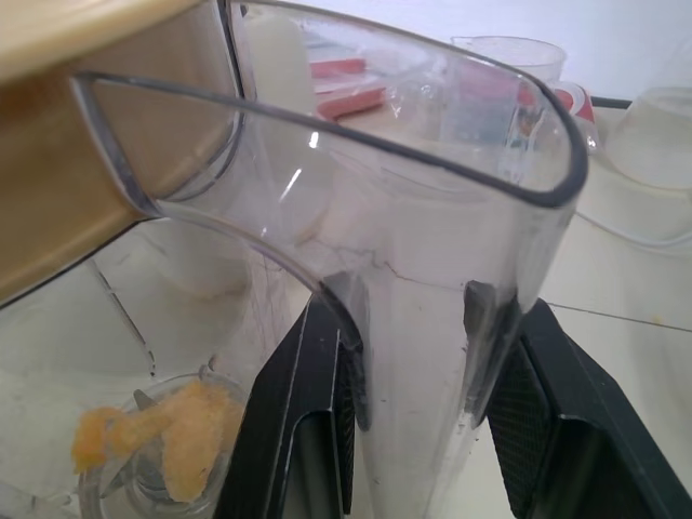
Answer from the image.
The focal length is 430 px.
A straight line from the surface at (325, 456) to the surface at (668, 247) would be 35.0 cm long.
The distance between the camera and the surface at (325, 456) comes out to 6.2 cm.
Depth-wise, the surface at (600, 330) exceeds the surface at (336, 344) by 18.6 cm.
Taking the surface at (628, 413) as the reference, the surface at (668, 247) is farther away by 24.9 cm.
The vector from the surface at (600, 330) to the surface at (524, 329) has a length of 22.5 cm.
In this image, the depth of the surface at (524, 329) is roughly 7.2 cm.
